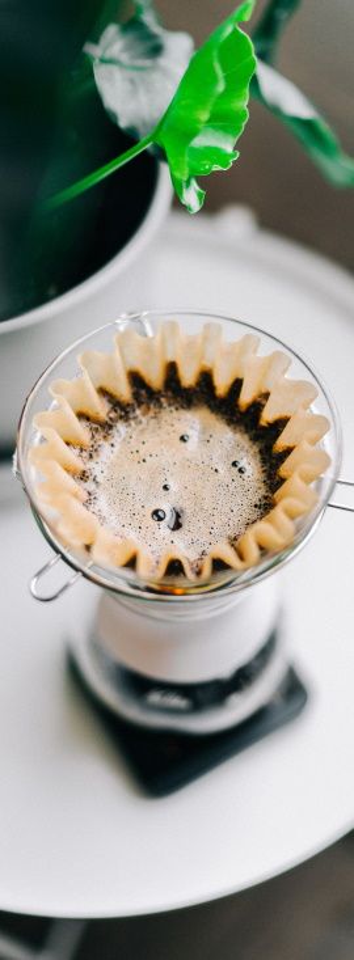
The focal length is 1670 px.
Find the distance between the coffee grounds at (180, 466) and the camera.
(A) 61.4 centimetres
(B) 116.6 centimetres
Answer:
(A)
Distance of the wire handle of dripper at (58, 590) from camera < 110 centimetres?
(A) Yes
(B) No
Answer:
(A)
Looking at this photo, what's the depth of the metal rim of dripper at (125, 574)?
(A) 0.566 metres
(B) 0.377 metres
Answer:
(A)
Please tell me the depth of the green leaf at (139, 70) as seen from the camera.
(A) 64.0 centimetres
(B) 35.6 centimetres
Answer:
(A)
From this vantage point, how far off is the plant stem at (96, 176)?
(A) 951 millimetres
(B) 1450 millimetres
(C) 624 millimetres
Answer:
(C)
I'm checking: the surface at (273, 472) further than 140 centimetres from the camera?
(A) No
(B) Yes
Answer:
(A)
